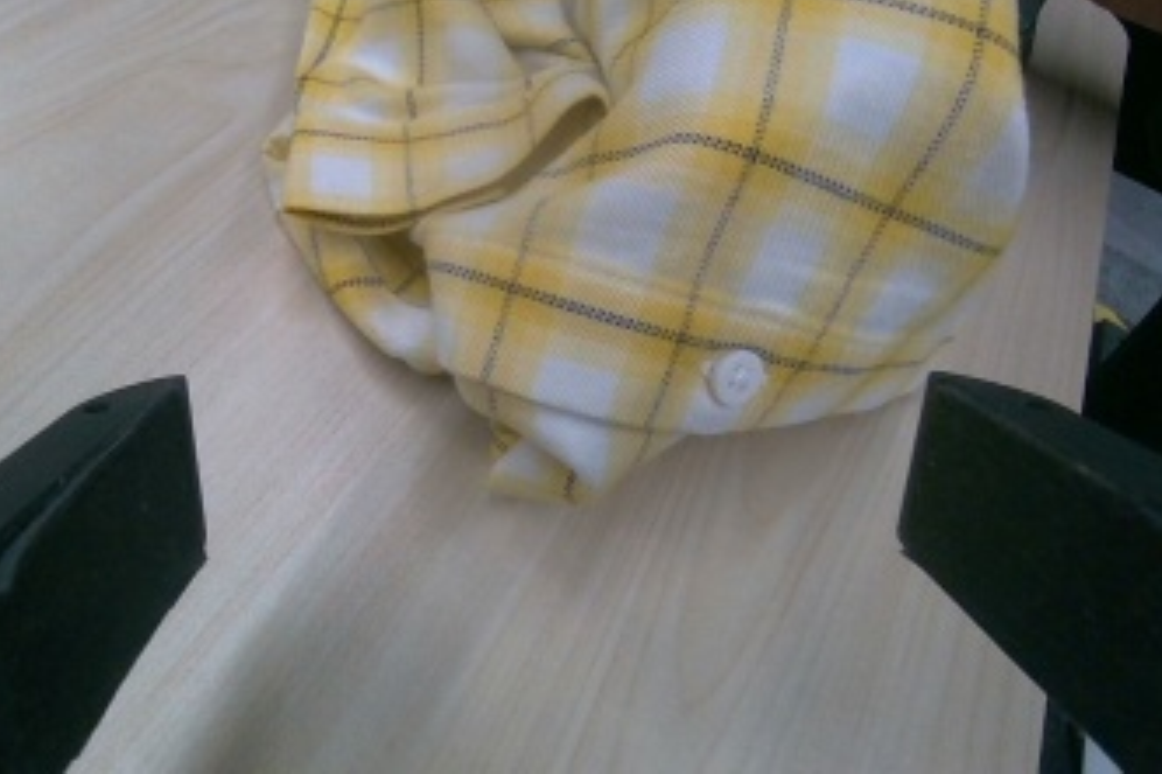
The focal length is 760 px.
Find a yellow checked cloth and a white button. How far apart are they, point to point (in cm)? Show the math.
Yellow checked cloth: pixel (649, 148), depth ≈ 11.9 cm
White button: pixel (736, 372), depth ≈ 12.9 cm
Offset in the image plane ≈ 3.9 cm
Depth offset = 12.9 - 11.9 = 1.0 cm
Straight-line distance = √(offset in the image plane² + depth offset²) = √(3.9² + 1.0²) = 4.0 cm
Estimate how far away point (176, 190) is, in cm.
17.9
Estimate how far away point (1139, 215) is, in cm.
131.7
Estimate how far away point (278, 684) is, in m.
0.13
